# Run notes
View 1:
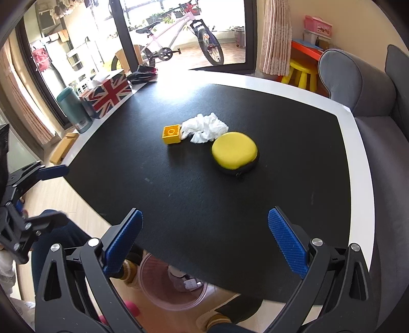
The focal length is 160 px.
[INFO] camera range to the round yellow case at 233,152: 237 mm
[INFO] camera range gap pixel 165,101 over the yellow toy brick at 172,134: 111 mm
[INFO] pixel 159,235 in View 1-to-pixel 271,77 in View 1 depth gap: 997 mm
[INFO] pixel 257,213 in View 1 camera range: 208 mm
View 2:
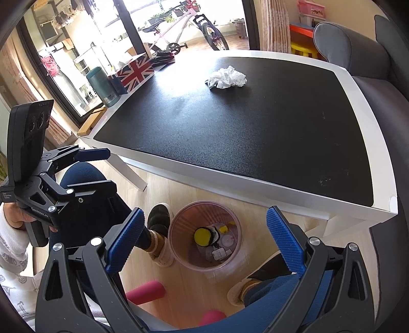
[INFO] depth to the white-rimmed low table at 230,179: 220 mm
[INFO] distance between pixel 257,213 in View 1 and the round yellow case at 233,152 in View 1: 98 mm
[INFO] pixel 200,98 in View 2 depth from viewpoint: 329 mm
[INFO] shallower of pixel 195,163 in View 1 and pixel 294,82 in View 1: pixel 195,163 in View 1
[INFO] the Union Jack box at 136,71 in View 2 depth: 471 mm
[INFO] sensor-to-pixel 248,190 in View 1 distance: 230 mm
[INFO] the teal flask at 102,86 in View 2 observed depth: 400 mm
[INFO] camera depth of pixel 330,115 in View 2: 221 mm
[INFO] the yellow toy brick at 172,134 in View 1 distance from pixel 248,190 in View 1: 169 mm
